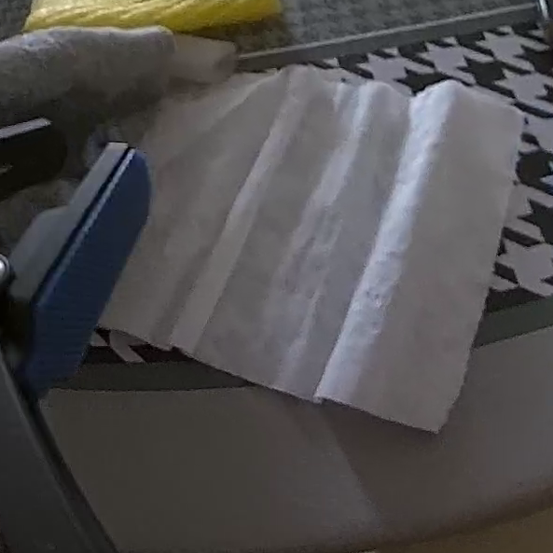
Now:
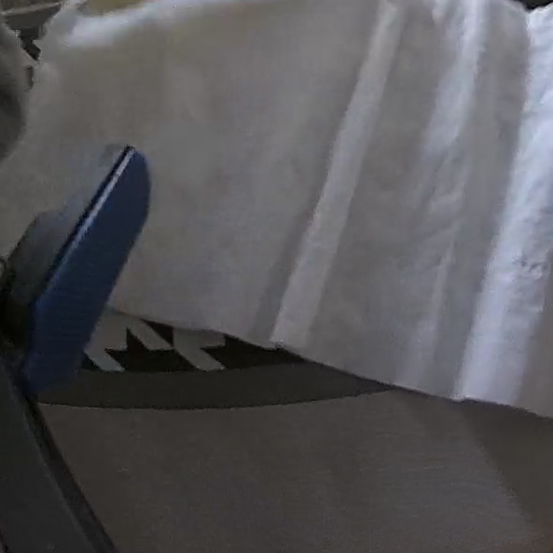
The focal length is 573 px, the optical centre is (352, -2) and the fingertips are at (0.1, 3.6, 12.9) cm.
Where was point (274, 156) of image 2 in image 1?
[186, 212]
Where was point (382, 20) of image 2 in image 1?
[283, 109]
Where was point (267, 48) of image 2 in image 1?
[187, 130]
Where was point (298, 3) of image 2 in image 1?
[217, 94]
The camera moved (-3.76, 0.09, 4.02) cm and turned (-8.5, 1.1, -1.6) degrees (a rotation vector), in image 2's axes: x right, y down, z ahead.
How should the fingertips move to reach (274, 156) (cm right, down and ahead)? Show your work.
In image 1: (186, 212)
Lens distortion: too large to triangulate
Depth ≈ 14.1 cm
Right of the camera = (x - centre x) * depth / focal length = (274 - 352) * 14.1 / 573 = -1.9 cm
Down from the camera = (y - centre y) * depth / focal length = (156 - (-2)) * 14.1 / 573 = 3.9 cm
From the fingertips = (right, down, depth) - fingertips = (-1.9, 3.9, 14.1) - (0.1, 3.6, 12.9) = (-2.0, 0.3, 1.2) cm
Between the fingers? maybe
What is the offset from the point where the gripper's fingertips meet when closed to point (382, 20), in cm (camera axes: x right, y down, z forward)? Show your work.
In image 1: (283, 109)
Lens distortion: small
Corrected for the turn = (283, 109) rotated by (8.5, -1.1, 1.6) degrees = (271, 21)
Shift in x = 271 - 382 = -111 px
Pixels from centre = 271 - 352 = -81 px
Depth = (focal length * move right - pixels from centre * move ahead) / shift = (573 * (-3.76) - (-81) * 4.02) / (-111) = (-2154.48 - (-325.62)) / (-111) = -1828.86 / (-111) = 16.5 cm
Right of the camera = (x - centre x) * depth / focal length = (382 - 352) * 16.5 / 573 = 0.9 cm
Down from the camera = (y - centre y) * depth / focal length = (20 - (-2)) * 16.5 / 573 = 0.6 cm
From the fingertips = (right, down, depth) - fingertips = (0.9, 0.6, 16.5) - (0.1, 3.6, 12.9) = (0.8, -3.0, 3.6) cm
Between the fingers? no
